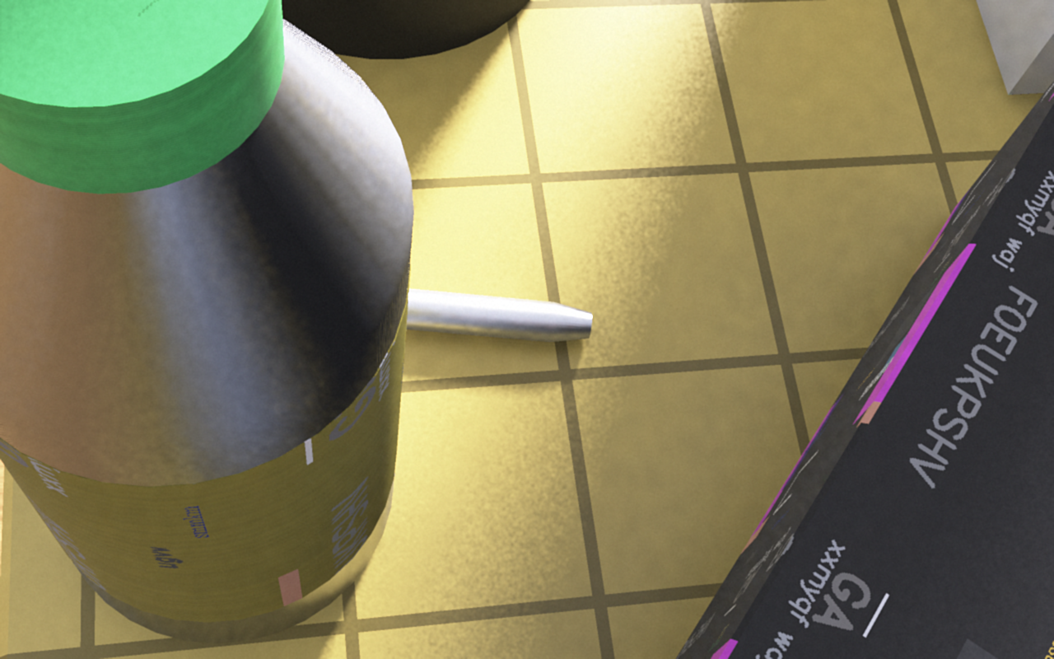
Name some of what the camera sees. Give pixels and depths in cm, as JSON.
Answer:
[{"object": "plug", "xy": [496, 316], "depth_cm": 23.9}]

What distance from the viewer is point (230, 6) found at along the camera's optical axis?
110 millimetres

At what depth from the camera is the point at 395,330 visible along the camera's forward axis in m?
0.16

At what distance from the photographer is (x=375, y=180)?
14.2 centimetres

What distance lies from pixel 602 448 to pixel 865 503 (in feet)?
0.24

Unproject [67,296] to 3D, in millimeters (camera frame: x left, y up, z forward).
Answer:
(43, 3, 125)

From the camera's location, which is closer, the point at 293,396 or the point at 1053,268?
the point at 293,396

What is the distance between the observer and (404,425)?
0.24 metres

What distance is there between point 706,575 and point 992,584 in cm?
6.9

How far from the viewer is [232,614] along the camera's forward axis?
20.1 centimetres

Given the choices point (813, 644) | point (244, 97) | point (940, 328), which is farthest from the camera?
point (940, 328)

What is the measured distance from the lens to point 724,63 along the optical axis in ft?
0.91

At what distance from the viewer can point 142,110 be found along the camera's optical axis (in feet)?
0.35

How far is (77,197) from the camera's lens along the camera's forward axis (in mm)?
119

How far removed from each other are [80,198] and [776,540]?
0.11 metres

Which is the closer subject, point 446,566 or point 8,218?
point 8,218

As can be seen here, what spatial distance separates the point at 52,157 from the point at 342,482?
0.237 feet

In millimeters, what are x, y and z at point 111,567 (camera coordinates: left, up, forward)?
(56, -32, 182)
